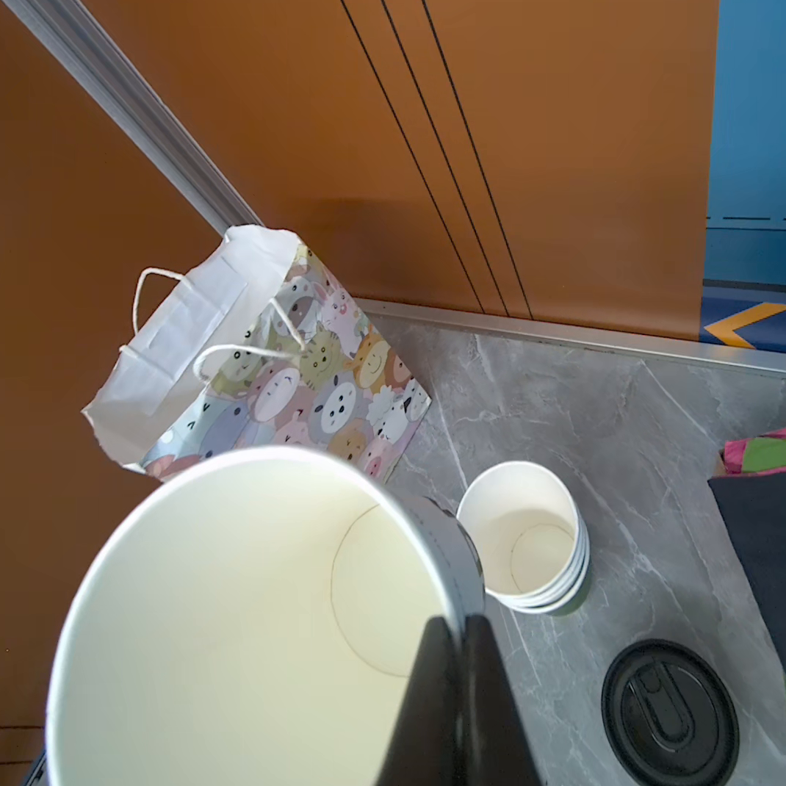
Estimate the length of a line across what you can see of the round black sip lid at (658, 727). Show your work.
Actual size: about 8.6 cm
Edges: (616, 753), (724, 688)
Apparent size = sqrt((724 - 616)^2 + (753 - 688)^2) = 126 px
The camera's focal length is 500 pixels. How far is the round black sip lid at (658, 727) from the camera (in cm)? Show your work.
Depth = focal length * actual size / apparent size = 500 * 8.6 / 126 = 34.1 cm
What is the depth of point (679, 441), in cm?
49.3
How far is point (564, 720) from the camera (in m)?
0.410
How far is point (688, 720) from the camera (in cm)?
33.6
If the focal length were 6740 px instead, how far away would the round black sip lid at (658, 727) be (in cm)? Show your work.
Depth = focal length * actual size / apparent size = 6740 * 8.6 / 126 = 460.0 cm
